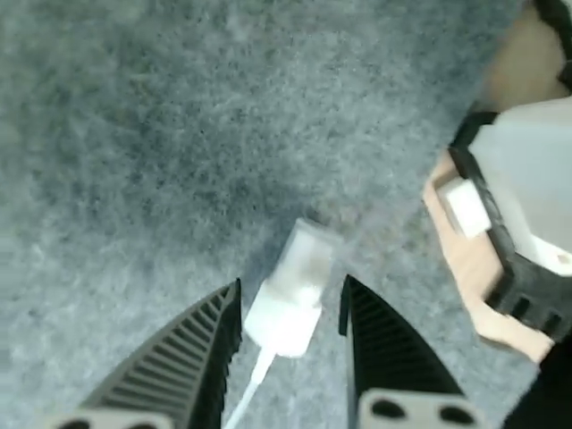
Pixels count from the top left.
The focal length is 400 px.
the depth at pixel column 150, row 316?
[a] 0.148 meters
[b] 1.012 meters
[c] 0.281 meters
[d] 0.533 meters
a
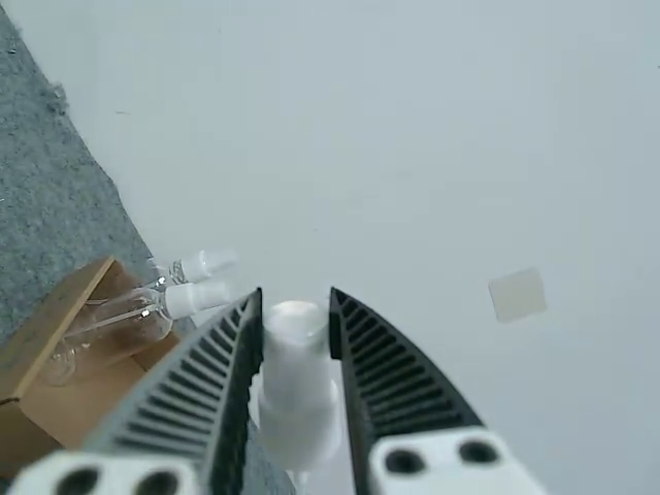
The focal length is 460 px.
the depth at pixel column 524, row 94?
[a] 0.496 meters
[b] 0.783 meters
a
